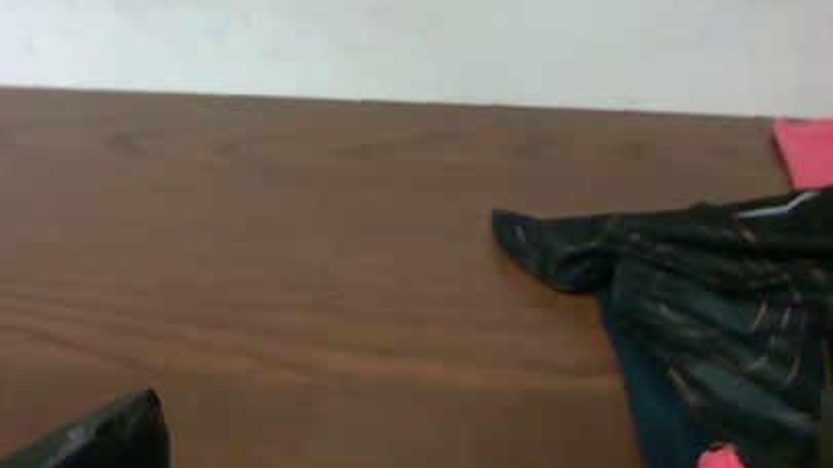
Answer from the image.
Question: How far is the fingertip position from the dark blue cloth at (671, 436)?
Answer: roughly 22.4cm

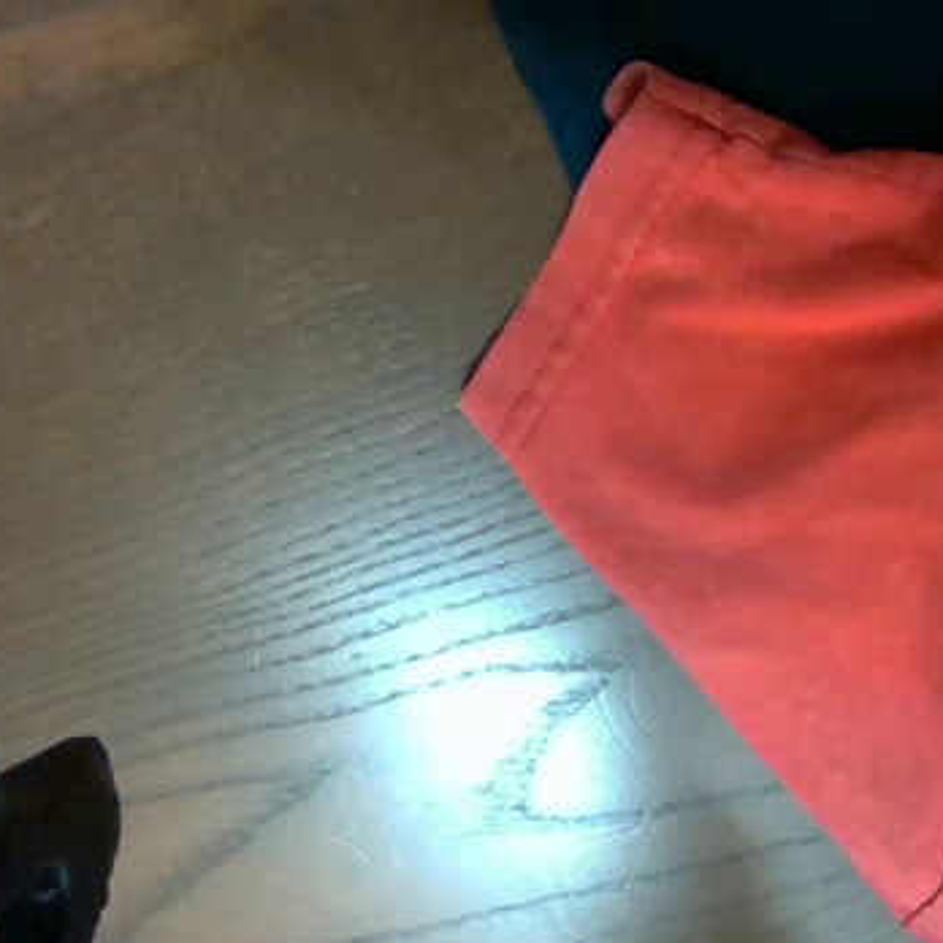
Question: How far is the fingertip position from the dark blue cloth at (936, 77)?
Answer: roughly 18.1cm

